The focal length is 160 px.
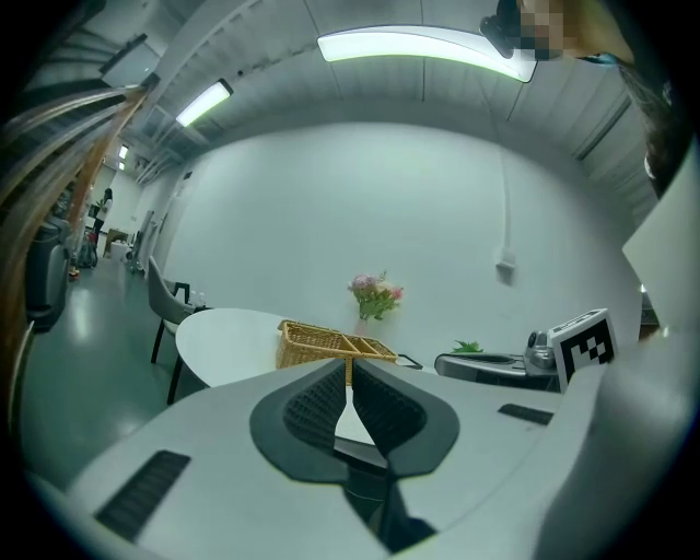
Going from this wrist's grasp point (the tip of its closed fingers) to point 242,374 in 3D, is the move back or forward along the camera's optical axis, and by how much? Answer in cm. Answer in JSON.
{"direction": "forward", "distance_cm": 16.3}

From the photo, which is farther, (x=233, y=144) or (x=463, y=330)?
(x=233, y=144)

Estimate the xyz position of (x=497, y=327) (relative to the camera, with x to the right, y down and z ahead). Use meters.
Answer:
(0.695, 0.232, 0.610)

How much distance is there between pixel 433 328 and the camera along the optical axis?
691 mm

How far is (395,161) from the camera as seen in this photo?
0.86 meters

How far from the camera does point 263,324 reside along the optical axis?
1.896 ft

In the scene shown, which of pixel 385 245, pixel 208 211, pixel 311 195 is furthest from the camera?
pixel 208 211

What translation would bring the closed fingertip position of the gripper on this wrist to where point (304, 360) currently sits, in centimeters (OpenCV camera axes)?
(-10.3, 12.1, 21.3)

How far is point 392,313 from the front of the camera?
0.75 metres

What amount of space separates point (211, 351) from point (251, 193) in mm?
1316

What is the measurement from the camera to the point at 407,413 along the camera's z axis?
0.06 meters

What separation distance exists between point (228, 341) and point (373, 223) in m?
0.79

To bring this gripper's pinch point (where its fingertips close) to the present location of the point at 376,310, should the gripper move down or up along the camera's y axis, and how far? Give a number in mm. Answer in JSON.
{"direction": "down", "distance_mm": 71}

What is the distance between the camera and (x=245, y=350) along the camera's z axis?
363mm

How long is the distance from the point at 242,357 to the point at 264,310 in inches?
26.37

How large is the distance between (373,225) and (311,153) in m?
0.80

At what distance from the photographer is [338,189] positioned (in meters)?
0.93

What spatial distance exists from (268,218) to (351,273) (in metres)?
0.73

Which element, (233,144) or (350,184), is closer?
(350,184)

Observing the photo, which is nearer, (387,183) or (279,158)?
(387,183)

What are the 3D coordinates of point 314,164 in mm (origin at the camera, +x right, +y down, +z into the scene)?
(-245, -799, 1013)

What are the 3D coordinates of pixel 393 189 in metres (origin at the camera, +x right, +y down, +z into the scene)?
(0.242, -0.491, 0.835)

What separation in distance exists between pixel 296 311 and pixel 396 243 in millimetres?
638

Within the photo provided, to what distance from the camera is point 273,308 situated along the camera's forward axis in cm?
92.4

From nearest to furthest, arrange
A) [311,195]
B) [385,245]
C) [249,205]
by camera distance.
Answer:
1. [385,245]
2. [311,195]
3. [249,205]

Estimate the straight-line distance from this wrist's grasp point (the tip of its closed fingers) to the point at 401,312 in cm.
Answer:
68.0

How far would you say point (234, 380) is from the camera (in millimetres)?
248
